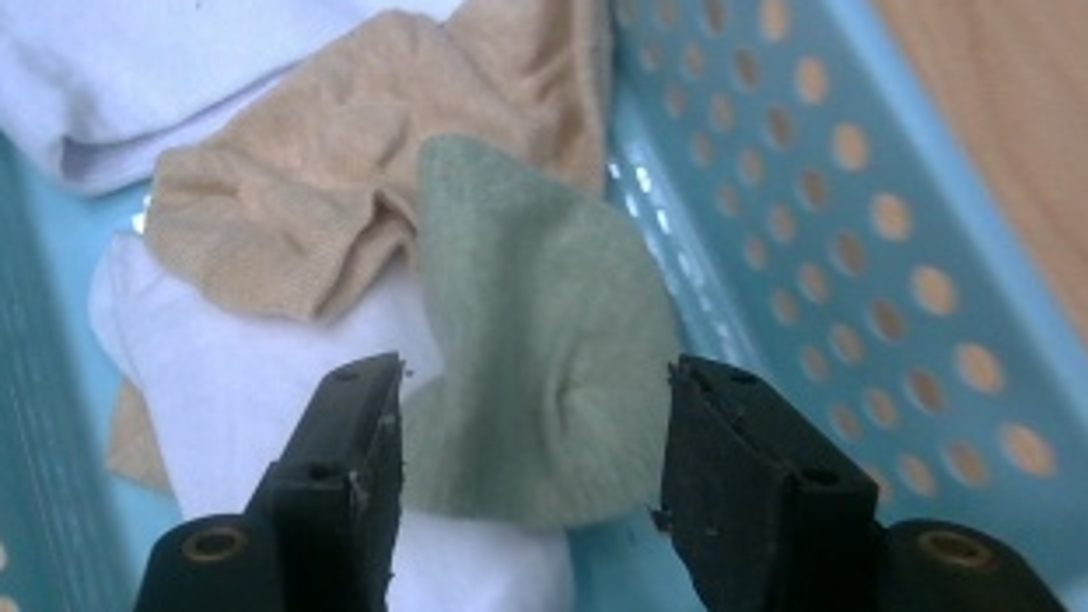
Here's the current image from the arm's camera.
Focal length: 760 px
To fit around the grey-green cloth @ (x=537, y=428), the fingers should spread 5.4 cm.
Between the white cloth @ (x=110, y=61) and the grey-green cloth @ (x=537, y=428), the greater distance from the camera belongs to the white cloth.
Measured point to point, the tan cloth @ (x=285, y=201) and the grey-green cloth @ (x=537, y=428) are 8.8 cm apart.
